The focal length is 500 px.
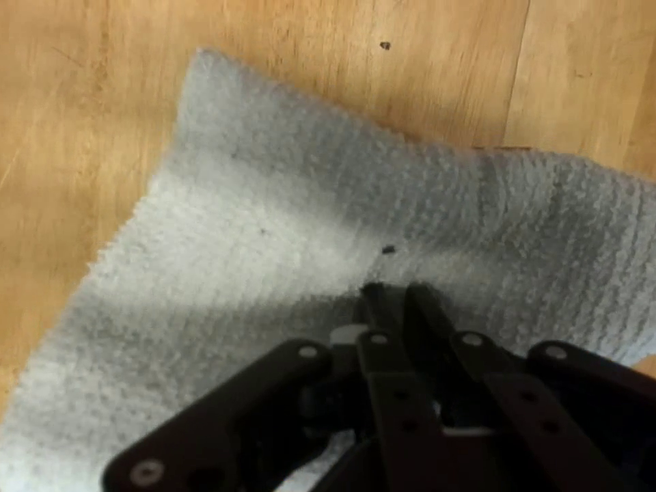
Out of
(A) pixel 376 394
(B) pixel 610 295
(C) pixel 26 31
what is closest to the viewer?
(A) pixel 376 394

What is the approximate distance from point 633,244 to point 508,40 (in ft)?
0.59

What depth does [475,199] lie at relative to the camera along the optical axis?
16.7cm

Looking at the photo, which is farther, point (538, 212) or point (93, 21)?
point (93, 21)

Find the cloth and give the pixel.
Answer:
[250,239]

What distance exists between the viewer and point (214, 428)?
0.09m

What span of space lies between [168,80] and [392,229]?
0.603 feet

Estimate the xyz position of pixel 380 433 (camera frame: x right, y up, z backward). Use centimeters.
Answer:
(0.9, -3.2, -8.6)

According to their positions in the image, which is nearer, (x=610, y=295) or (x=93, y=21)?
(x=610, y=295)

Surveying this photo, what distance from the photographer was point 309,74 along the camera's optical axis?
0.944 ft

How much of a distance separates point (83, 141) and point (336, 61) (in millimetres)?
153

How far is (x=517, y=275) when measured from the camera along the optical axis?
16.3 centimetres

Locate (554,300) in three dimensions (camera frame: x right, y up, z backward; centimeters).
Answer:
(7.0, -1.7, -15.9)

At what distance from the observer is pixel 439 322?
14.2 centimetres

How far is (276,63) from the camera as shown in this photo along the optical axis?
0.28 metres

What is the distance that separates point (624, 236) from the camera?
0.16 meters

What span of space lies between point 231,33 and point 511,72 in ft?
0.53

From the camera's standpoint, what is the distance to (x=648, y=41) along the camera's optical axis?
29.9 centimetres
